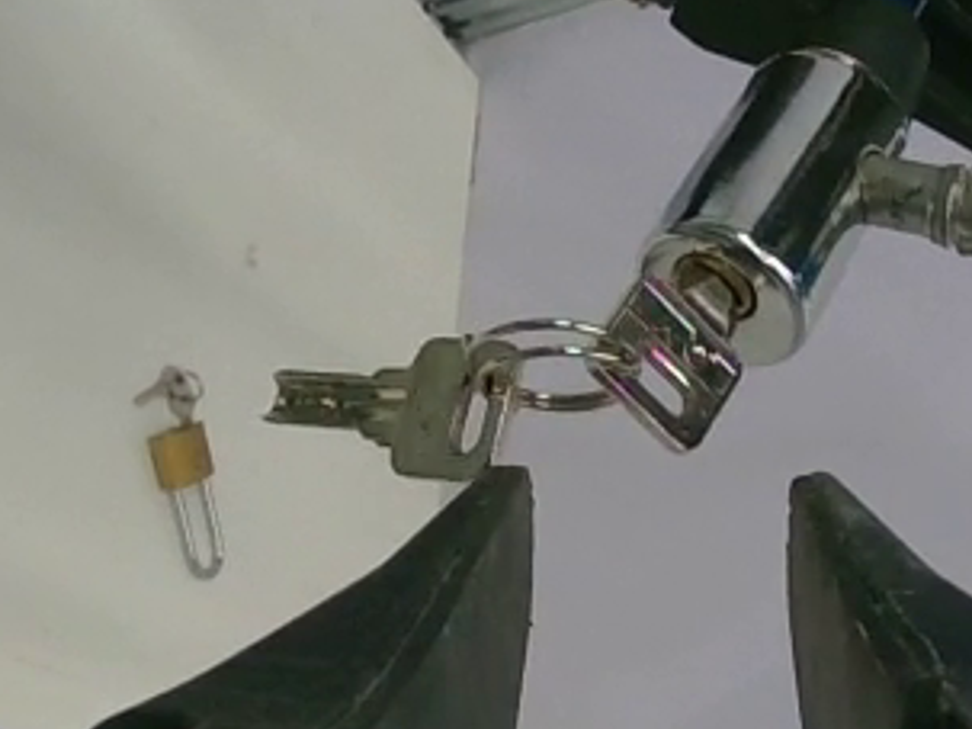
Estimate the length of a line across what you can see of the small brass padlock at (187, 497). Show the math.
Physical span ≈ 10.0 cm
Endpoints: (166, 371), (202, 580)
Apparent span = √((202 - 166)² + (580 - 371)²) = 212 px
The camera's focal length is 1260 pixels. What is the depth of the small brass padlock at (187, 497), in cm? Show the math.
Distance from the camera = focal length · physical span / apparent span = 1260 · 10.0 / 212 = 59.4 cm
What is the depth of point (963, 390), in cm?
69.5
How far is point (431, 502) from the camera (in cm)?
79.8
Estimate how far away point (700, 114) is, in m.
0.859
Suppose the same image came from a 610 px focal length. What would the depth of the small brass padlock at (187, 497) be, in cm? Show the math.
Distance from the camera = focal length · physical span / apparent span = 610 · 10.0 / 212 = 28.8 cm
